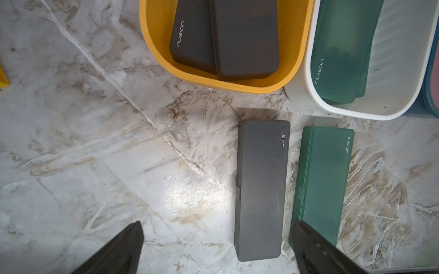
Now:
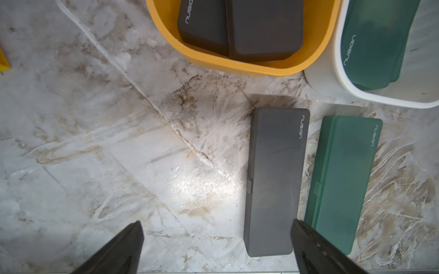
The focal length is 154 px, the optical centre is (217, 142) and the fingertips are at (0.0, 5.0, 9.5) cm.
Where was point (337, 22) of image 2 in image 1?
[306, 49]
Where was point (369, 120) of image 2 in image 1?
[343, 130]
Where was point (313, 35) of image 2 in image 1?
[287, 58]
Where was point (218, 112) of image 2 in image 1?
[207, 124]
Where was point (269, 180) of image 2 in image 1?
[256, 186]
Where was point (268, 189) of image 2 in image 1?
[255, 195]
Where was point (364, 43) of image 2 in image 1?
[331, 65]
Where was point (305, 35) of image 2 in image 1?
[281, 58]
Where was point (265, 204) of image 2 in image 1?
[253, 210]
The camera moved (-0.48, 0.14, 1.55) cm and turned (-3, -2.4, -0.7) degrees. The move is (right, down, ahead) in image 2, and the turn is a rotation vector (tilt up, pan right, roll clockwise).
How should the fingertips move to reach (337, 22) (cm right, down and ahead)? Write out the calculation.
In image 1: (306, 49)
Lens distortion: small
Corrected for the turn = (306, 49) rotated by (3, 2.4, 0.7) degrees = (319, 36)
Shift in x = 319 - 337 = -18 px
Pixels from centre = 319 - 217 = 102 px
Depth = (focal length * move right - pixels from centre * move ahead) / shift = (154 * (-0.48) - 102 * 1.55) / (-18) = (-73.92 - 158.1) / (-18) = -232.02 / (-18) = 12.9 cm
Right of the camera ≈ 10.1 cm
Down from the camera ≈ -9.5 cm
From the fingertips = (right, down, depth) - fingertips = (10.1, -9.5, 12.9) - (0.0, 5.0, 9.5) = (10.1, -14.5, 3.4) cm
Is that point where the fingertips would close? no
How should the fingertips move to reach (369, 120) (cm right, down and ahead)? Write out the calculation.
In image 1: (343, 130)
Lens distortion: small
Corrected for the turn = (343, 130) rotated by (3, 2.4, 0.7) degrees = (355, 123)
Shift in x = 355 - 369 = -14 px
Pixels from centre = 355 - 217 = 138 px
Depth = (focal length * move right - pixels from centre * move ahead) / shift = (154 * (-0.48) - 138 * 1.55) / (-14) = (-73.92 - 213.9) / (-14) = -287.82 / (-14) = 20.6 cm
Right of the camera ≈ 20.4 cm
Down from the camera ≈ -2.8 cm
From the fingertips = (right, down, depth) - fingertips = (20.4, -2.8, 20.6) - (0.0, 5.0, 9.5) = (20.4, -7.8, 11.1) cm
Is that point where the fingertips would close? no
